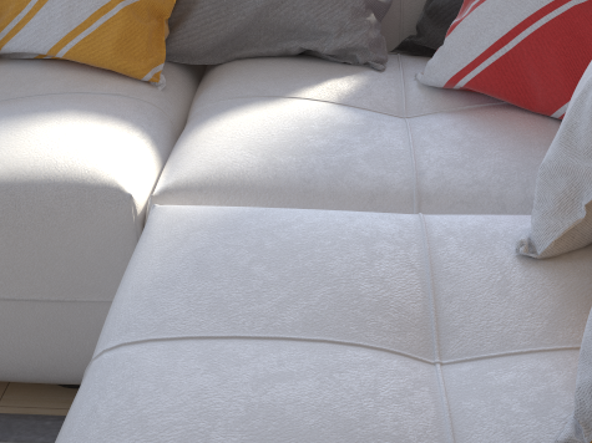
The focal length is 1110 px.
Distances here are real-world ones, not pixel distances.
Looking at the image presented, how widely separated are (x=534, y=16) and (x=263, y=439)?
1069 millimetres

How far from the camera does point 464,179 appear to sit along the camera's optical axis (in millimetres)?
1706

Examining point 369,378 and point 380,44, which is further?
point 380,44

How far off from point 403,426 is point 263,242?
41 centimetres

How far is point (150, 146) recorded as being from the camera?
188cm

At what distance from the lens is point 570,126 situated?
143 centimetres

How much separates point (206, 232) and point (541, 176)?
1.48ft

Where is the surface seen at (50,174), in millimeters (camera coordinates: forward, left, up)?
(1716, 383, 73)

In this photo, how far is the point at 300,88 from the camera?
2.06 metres

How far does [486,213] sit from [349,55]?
0.65 metres

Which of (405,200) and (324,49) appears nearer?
(405,200)

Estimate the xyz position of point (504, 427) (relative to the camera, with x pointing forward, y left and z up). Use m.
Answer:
(1.12, -0.21, -0.20)

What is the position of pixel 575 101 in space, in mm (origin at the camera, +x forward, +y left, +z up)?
(1448, -366, 158)

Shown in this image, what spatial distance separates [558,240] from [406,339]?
0.84 feet

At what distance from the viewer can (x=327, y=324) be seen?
1300 millimetres

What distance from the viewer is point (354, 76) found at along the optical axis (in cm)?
213

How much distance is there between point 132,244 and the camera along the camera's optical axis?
170 centimetres

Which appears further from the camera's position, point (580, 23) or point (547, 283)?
point (580, 23)

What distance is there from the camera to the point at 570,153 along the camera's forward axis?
55.7 inches

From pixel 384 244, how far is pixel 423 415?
14.1 inches

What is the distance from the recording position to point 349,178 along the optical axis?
1710 millimetres

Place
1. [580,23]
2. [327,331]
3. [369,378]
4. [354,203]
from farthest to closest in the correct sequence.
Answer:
1. [580,23]
2. [354,203]
3. [327,331]
4. [369,378]

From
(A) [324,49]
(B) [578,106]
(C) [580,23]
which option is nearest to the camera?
(B) [578,106]
